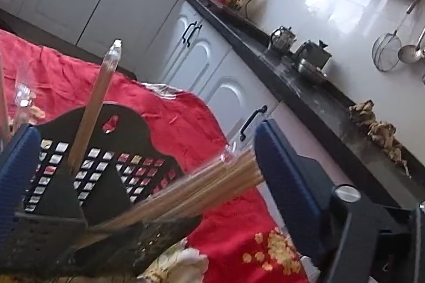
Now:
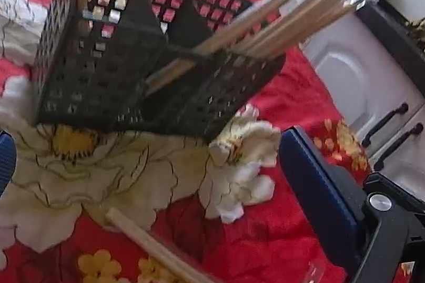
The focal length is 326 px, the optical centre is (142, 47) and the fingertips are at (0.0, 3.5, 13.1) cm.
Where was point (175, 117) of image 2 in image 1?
[104, 262]
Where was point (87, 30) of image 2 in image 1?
[16, 221]
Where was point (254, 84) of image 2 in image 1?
[177, 233]
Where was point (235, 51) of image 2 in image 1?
[153, 220]
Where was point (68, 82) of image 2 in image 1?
[5, 249]
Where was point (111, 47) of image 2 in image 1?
[39, 229]
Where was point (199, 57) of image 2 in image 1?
[118, 231]
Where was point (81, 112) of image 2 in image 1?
[19, 265]
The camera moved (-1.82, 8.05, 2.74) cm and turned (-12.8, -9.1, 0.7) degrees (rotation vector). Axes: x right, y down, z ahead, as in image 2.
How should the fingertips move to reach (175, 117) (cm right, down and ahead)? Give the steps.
Match in image 1: (104, 262)
Lens distortion: too large to triangulate
Depth by eye ≈ 25.7 cm
Right of the camera ≈ 2.7 cm
Down from the camera ≈ 5.7 cm
From the fingertips = (right, down, depth) - fingertips = (2.7, 5.7, 25.7) - (0.0, 3.5, 13.1) = (2.7, 2.2, 12.6) cm
If I closed now, would that point be between the fingertips? no
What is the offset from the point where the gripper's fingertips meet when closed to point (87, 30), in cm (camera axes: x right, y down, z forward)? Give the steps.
Match in image 1: (16, 221)
Lens distortion: too large to triangulate
Depth by eye ≈ 17.9 cm
Right of the camera = (x - centre x) * depth / focal length = (87 - 142) * 17.9 / 326 = -3.0 cm
Down from the camera = (y - centre y) * depth / focal length = (30 - 47) * 17.9 / 326 = -0.9 cm
From the fingertips = (right, down, depth) - fingertips = (-3.0, -0.9, 17.9) - (0.0, 3.5, 13.1) = (-3.0, -4.4, 4.8) cm
If I closed now, would that point be between the fingertips? no
